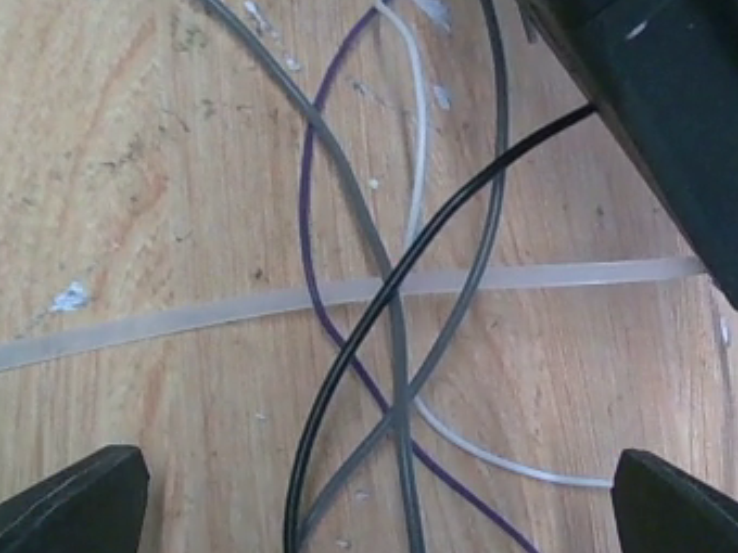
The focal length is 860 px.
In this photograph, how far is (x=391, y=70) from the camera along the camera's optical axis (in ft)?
0.715

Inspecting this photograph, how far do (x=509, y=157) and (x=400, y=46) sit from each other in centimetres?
4.0

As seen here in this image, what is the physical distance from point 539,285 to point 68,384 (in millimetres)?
119

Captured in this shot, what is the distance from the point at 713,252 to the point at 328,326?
0.268 ft

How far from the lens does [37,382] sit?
0.160 m

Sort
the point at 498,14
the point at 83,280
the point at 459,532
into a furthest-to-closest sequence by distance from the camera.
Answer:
the point at 498,14 → the point at 459,532 → the point at 83,280

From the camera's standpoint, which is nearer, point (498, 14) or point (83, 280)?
point (83, 280)

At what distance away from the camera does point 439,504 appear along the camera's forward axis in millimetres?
191

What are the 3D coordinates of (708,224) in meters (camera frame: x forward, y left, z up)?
(0.158, -0.064, 0.010)

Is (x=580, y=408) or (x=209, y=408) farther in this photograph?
(x=580, y=408)

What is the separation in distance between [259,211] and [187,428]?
50mm

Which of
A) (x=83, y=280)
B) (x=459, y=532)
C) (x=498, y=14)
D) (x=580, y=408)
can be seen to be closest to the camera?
(x=83, y=280)

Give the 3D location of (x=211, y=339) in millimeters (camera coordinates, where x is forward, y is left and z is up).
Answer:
(178, 32, -13)

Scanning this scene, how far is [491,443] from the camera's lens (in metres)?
0.202

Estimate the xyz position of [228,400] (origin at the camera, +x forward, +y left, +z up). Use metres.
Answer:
(0.176, 0.029, -0.026)

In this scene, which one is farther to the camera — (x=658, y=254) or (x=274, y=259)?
(x=658, y=254)

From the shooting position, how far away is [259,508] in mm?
172

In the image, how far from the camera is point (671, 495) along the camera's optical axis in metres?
0.119

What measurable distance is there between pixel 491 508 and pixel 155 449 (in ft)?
0.263

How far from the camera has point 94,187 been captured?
175 mm

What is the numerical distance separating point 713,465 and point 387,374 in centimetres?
10.7

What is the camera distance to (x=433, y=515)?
0.623ft

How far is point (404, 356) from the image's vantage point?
0.198m
